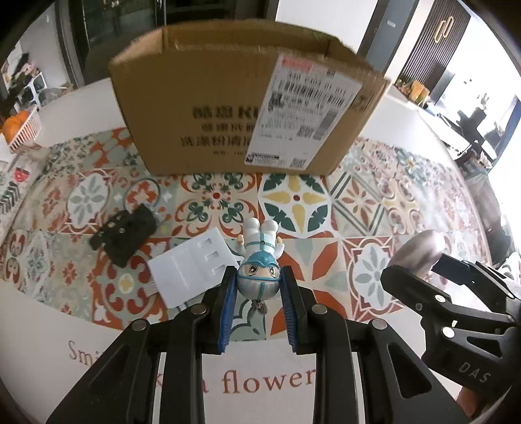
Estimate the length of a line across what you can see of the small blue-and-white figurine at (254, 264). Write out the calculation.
Real span ≈ 2.2 cm
Edges: (240, 263), (279, 267)
Span in pixels = sqrt((279 - 240)^2 + (267 - 263)^2) = 39 px
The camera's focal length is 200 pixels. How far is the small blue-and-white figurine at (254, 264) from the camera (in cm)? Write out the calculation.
Depth = focal length * real span / span in pixels = 200 * 2.2 / 39 = 11.3 cm
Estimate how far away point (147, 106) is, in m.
0.127
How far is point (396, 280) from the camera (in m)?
0.101
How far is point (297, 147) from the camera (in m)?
0.198
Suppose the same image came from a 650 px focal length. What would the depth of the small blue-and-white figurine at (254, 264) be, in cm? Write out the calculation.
Depth = focal length * real span / span in pixels = 650 * 2.2 / 39 = 36.7 cm
